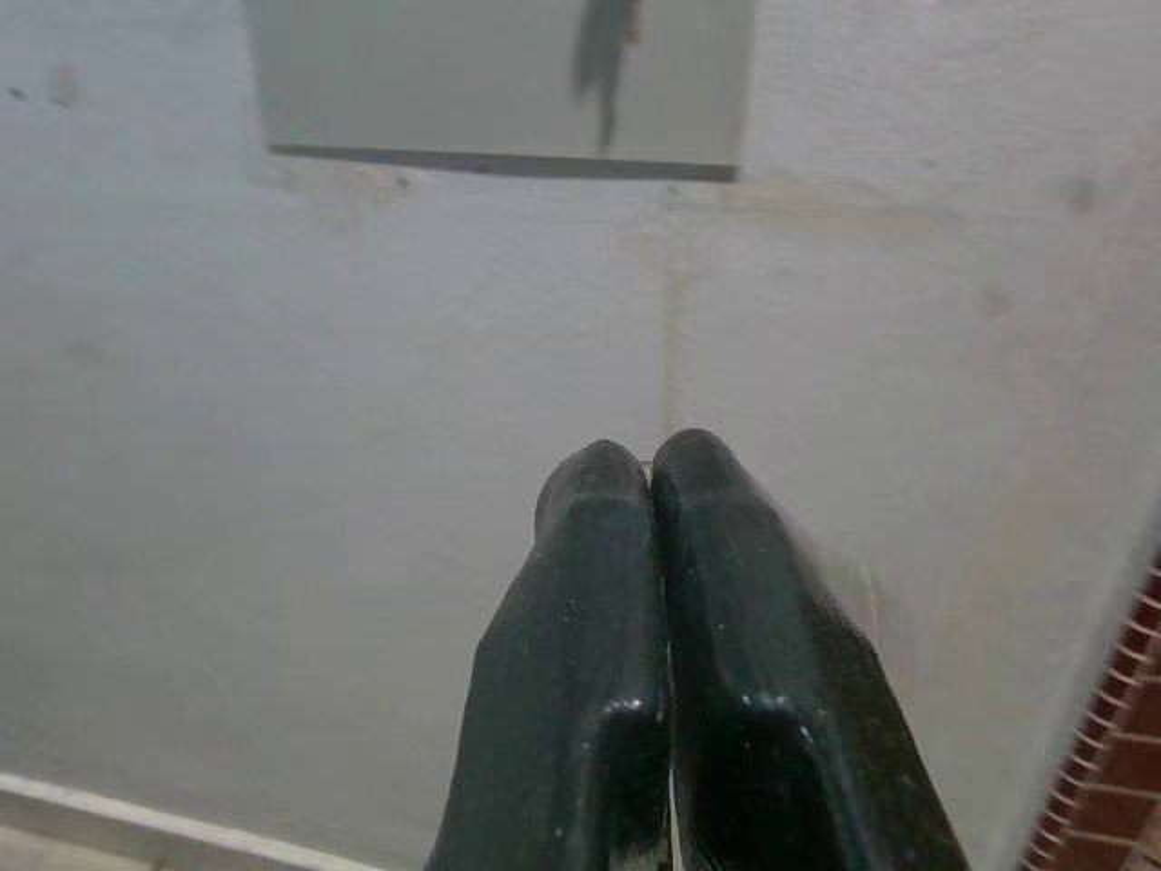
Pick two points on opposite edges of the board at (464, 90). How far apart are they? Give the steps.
Physical size ≈ 29.0 cm
Edge pixels: (256, 90), (746, 90)
Size in the image = 746 − 256 = 490 px
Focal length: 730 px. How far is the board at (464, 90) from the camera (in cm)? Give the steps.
Depth = focal length × physical size ÷ size in the image = 730 × 29.0 ÷ 490 = 43.2 cm
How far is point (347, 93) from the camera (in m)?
0.427
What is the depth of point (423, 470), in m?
0.528
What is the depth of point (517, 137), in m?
0.414
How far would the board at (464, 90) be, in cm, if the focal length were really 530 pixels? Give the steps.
Depth = focal length × physical size ÷ size in the image = 530 × 29.0 ÷ 490 = 31.4 cm
